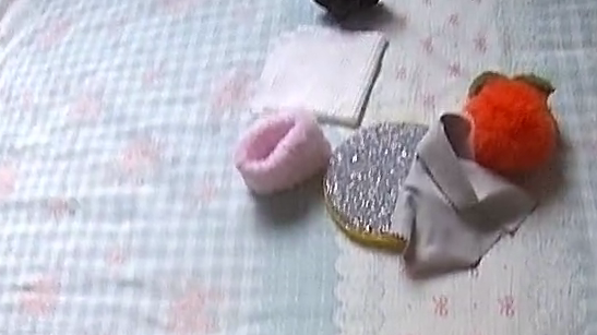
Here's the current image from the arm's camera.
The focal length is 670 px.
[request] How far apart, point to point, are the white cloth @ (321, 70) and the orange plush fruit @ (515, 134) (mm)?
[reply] around 211 millimetres
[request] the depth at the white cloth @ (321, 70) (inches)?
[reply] around 23.7 inches
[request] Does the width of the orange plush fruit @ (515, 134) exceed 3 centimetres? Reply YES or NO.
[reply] YES
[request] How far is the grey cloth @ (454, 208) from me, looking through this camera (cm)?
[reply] around 49.9 centimetres
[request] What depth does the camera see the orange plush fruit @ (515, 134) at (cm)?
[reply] around 47.8 centimetres
